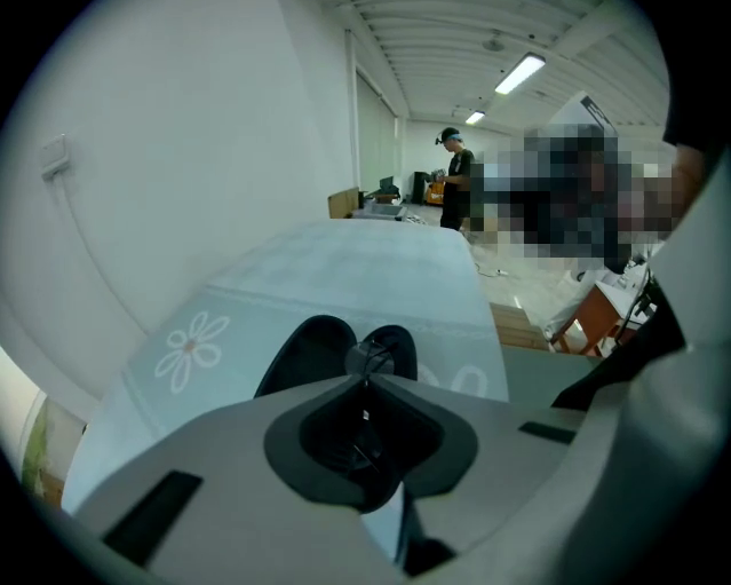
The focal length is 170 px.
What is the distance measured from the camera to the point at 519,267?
80.95 inches

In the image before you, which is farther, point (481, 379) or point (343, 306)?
point (343, 306)

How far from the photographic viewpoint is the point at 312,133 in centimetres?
83.3

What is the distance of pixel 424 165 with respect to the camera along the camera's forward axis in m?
3.589

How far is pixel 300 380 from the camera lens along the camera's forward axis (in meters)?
0.150

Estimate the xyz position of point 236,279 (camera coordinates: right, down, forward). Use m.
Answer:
(-0.286, -0.027, 0.329)

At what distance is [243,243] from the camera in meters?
0.626

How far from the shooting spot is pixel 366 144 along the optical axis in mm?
2013

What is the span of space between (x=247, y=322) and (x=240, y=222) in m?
0.590

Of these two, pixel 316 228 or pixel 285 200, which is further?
pixel 285 200

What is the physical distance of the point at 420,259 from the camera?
1.176 feet

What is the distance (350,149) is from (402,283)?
1.708 metres

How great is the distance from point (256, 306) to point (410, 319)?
24.9cm

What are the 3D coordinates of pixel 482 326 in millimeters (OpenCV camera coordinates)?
(164, 49, 213)

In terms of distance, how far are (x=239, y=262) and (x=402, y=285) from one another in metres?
0.411

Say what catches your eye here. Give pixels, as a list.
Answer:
- person (458, 176)
- dark glasses (363, 356)

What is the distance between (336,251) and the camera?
0.399 m
